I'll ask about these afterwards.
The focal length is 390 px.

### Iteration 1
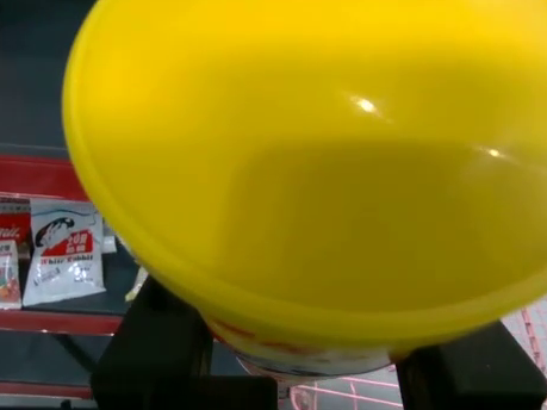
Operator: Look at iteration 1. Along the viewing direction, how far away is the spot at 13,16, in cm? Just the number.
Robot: 44.9

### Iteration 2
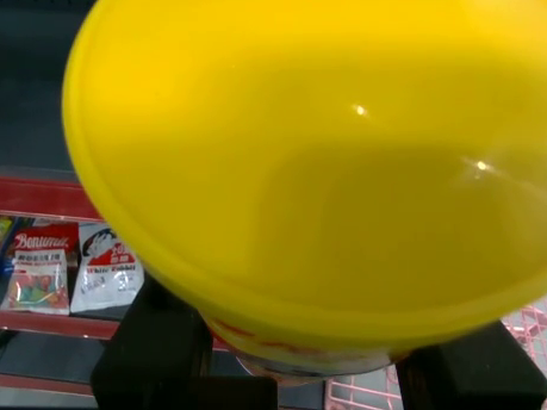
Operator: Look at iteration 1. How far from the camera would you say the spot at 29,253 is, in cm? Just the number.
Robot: 68.1
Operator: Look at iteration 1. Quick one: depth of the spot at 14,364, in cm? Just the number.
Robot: 95.8
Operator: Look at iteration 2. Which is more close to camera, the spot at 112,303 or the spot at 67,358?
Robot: spot at 112,303
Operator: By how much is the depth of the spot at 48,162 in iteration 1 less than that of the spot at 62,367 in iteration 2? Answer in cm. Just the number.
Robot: 68.3
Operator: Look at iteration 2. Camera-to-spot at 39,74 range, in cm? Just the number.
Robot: 44.1
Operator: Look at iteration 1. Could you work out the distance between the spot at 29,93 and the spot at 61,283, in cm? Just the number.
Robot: 40.3
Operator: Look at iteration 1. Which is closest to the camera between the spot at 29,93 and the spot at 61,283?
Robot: spot at 29,93
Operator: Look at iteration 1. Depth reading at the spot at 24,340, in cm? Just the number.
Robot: 98.3
